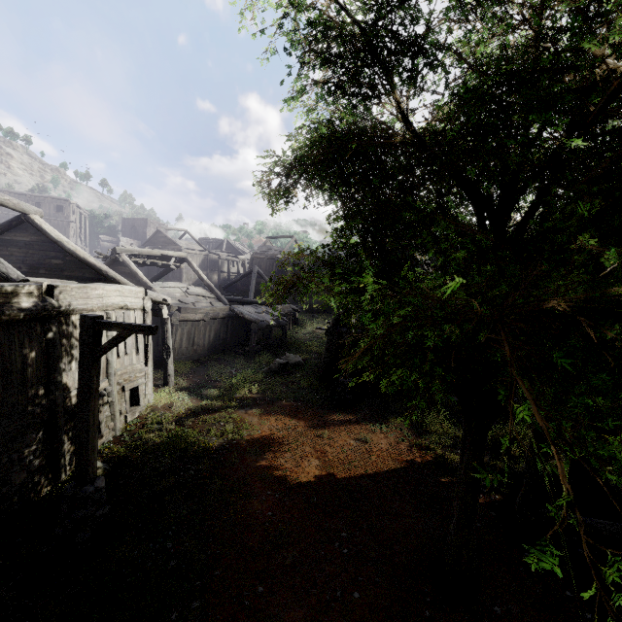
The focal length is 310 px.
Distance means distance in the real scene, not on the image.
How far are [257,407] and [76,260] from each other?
30.5 ft

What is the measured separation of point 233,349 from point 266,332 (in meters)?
5.24

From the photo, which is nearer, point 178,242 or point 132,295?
point 132,295

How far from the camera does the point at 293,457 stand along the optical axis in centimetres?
1032

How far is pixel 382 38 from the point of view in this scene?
385 centimetres

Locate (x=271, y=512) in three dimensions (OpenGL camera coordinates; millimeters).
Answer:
(-995, -5099, -7863)

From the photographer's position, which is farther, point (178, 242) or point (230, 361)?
point (178, 242)

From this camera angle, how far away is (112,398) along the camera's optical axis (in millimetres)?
10312

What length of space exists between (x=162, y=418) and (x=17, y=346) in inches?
238

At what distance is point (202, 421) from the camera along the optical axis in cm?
1206

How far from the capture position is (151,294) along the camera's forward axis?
12.5 metres

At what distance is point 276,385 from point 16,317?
11447mm

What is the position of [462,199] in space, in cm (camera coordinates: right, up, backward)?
(337, 248, -694)

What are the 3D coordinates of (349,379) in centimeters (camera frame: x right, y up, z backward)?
(182, -325, -1477)

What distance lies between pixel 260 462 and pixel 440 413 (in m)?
7.67

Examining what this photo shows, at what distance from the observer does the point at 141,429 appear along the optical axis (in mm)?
11102

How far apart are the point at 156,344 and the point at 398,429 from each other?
13675 mm

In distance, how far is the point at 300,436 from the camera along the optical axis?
11.6m

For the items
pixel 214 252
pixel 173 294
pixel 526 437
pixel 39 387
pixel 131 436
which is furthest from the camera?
pixel 214 252

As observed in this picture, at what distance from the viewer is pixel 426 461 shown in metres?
10.7

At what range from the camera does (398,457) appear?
10.8m

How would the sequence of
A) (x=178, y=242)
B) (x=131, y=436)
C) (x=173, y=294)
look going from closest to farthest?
(x=131, y=436) → (x=173, y=294) → (x=178, y=242)
